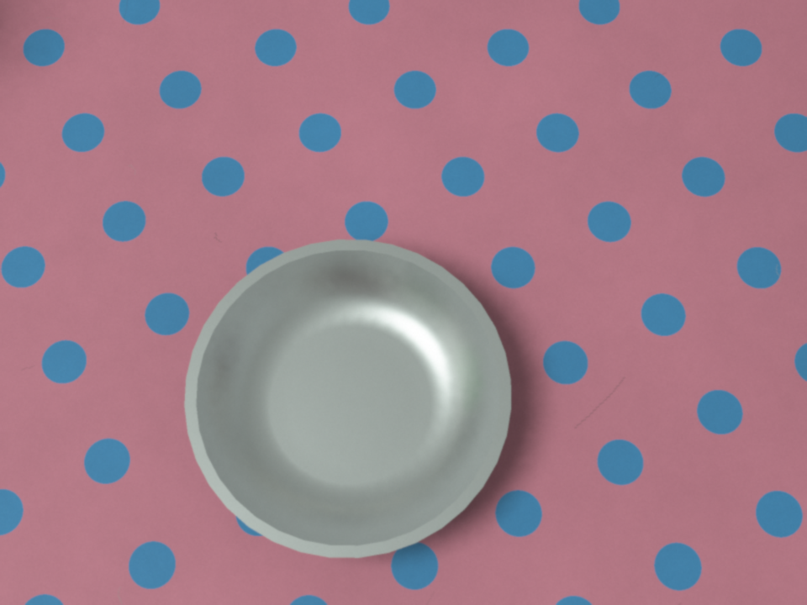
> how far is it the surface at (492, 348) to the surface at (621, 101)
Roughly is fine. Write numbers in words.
nine centimetres
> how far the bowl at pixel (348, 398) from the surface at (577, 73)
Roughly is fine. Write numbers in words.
twelve centimetres
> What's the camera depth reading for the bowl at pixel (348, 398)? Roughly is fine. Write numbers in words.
thirty-five centimetres
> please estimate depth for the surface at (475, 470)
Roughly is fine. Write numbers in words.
thirty-three centimetres
